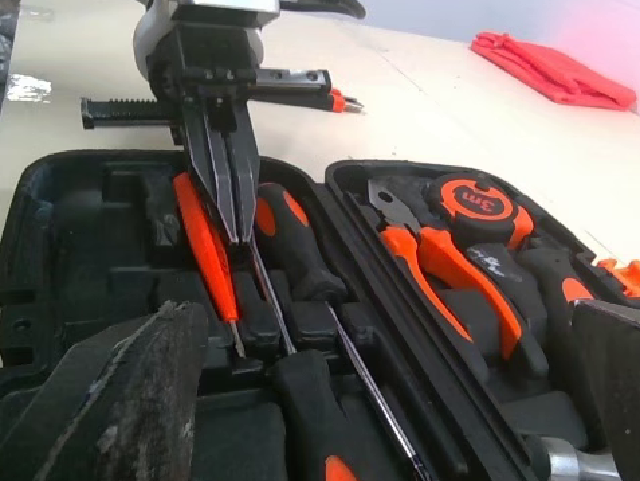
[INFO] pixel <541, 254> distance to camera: 29.1 cm
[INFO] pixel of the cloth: <553, 69>
